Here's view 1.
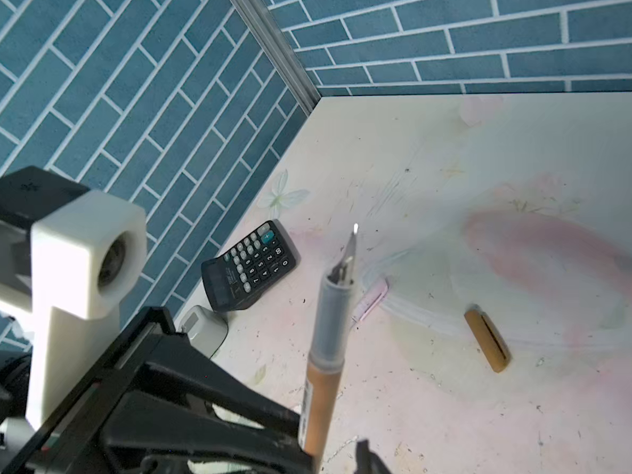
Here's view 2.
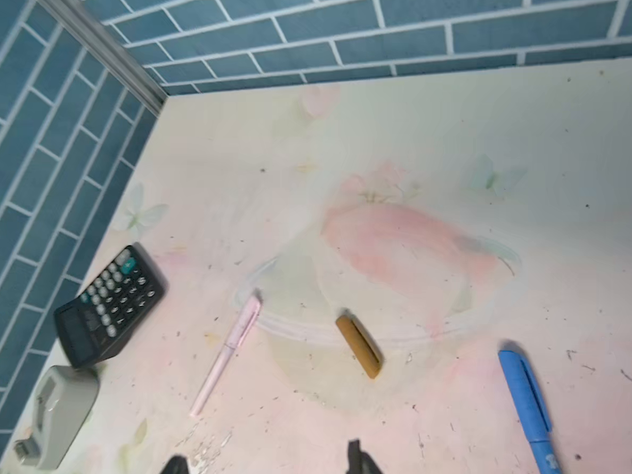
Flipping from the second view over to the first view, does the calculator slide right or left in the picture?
right
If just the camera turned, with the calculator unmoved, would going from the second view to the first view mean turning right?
no
